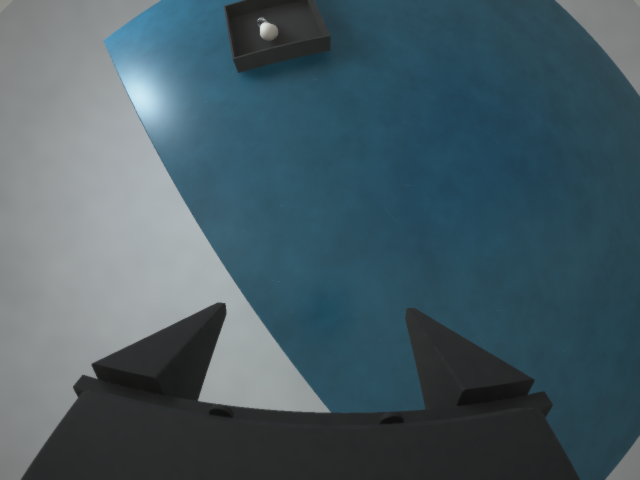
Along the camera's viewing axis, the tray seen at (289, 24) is 18.1 inches out.
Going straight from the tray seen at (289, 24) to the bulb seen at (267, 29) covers 2.3 inches.
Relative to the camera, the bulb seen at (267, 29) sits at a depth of 16.8 inches.
